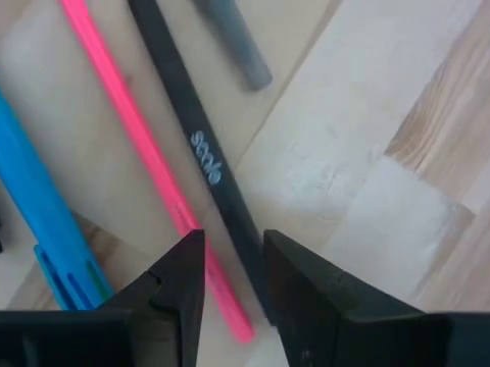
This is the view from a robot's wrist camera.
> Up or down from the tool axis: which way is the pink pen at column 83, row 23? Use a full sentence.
For pointing at the pink pen at column 83, row 23, the required vertical shift in the end effector's frame is up.
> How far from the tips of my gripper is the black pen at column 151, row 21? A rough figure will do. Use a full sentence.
The distance from the fingertips to the black pen at column 151, row 21 is 82 mm.
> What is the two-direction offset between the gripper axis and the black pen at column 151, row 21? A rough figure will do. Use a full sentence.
Aligning the claw with the black pen at column 151, row 21 in the gripper's frame takes 29 mm left and 69 mm up.
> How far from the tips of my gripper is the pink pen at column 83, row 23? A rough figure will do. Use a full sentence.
The distance from the fingertips to the pink pen at column 83, row 23 is 93 mm.
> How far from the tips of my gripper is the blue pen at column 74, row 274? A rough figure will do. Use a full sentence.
The distance from the fingertips to the blue pen at column 74, row 274 is 56 mm.
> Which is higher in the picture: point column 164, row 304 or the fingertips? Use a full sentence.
In the picture, the fingertips appear higher than point column 164, row 304.
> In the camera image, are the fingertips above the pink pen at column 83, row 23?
No.
